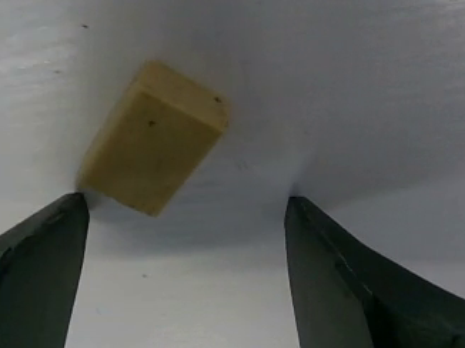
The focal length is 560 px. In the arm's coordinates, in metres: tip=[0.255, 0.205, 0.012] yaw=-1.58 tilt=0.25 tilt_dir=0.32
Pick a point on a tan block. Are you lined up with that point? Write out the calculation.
Tan block: pixel (169, 120)
Where the gripper would land: (183, 210)
Gap right in the image ≈ 0.000 m
Gap up in the image ≈ 0.037 m
Image right, in the arm's axes = (cos(yaw), sin(yaw)) = (cos(-1.58), sin(-1.58)) = (-0.009, -1.000)
Image up, in the arm's axes = (-sin(yaw), cos(yaw)) = (1.000, -0.009)
Move = gap right * image right + gap up * image up = 0.000 * (-0.009, -1.000) + 0.037 * (1.000, -0.009) = (0.037, 0.000) m
New position = tip + move = (0.255, 0.205) + (0.037, 0.000) = (0.292, 0.205) m
Length of the move = sqrt(0.037^2 + 0.000^2) = 0.037 m
Lined up (within 0.02 m)? 0.037 >= 0.02, so no
